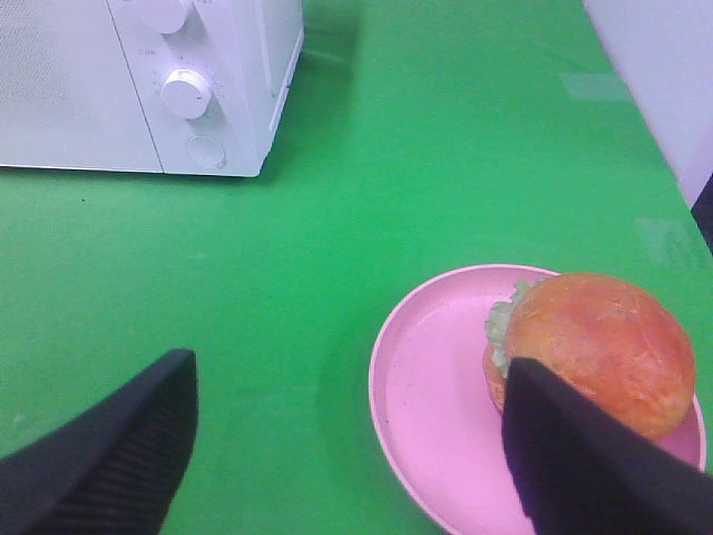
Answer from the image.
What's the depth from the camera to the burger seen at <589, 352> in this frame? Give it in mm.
Close to 295 millimeters.
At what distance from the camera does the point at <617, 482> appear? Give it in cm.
Somewhere near 8 centimeters.
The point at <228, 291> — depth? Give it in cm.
The camera is 45 centimeters from the point at <228, 291>.
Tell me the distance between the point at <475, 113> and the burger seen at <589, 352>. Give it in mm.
~383 millimeters
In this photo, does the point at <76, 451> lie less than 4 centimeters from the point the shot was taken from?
no
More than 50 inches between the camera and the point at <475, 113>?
no
